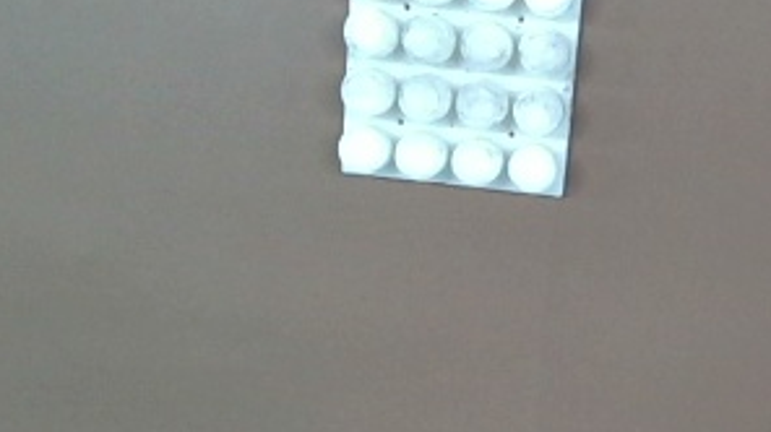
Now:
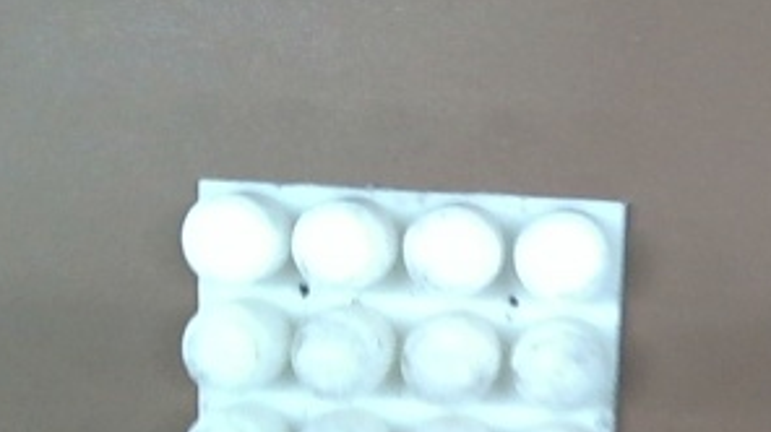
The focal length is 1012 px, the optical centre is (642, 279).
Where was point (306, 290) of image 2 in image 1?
[408, 7]
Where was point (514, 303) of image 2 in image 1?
[521, 20]
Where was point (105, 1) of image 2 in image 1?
out of view
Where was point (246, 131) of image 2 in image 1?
out of view
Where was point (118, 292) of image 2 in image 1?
[305, 3]
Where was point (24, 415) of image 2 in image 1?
[250, 70]
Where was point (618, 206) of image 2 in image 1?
out of view
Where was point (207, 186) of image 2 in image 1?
out of view
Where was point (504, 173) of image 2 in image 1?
out of view
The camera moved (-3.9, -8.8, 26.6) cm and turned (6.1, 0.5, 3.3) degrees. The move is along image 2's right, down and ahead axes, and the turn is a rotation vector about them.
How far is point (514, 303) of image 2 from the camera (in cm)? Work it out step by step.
Match in image 1: (521, 20)
Lens distortion: small
With the camera's turn undone = (521, 20) rotated by (-6.1, -0.5, -3.3) degrees = (503, 139)
Parallax in y = 139 - 303 = -164 px
Pixels from centre = 139 - 279 = -140 px
Depth = (focal length * move down - pixels from centre * move ahead) / parallax = (1012 * (-8.8) - (-140) * 26.6) / (-164) = (-8905.6 - (-3724)) / (-164) = -5181.6 / (-164) = 31.6 cm
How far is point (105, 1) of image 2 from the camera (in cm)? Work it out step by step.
Match in image 1: out of view, so can't triangulate
Depth by eye: about 29.8 cm
